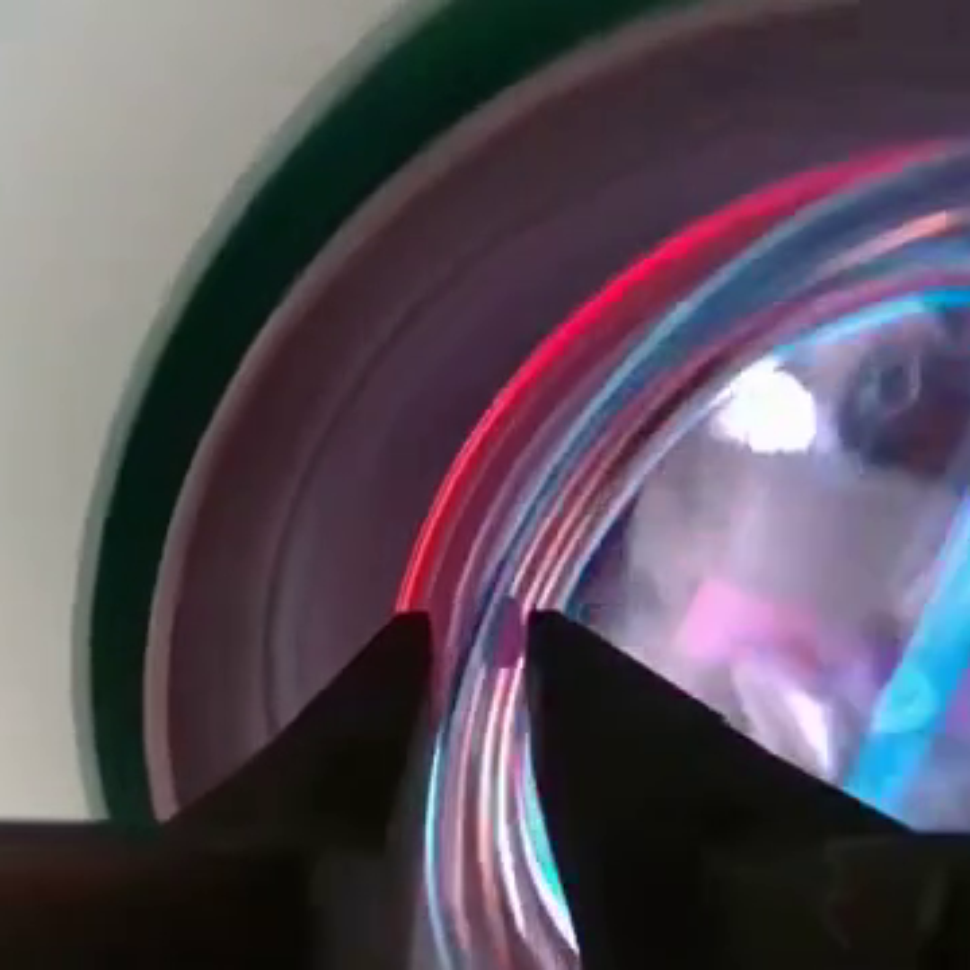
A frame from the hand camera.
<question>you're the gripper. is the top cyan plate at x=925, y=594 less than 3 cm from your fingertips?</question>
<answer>No.</answer>
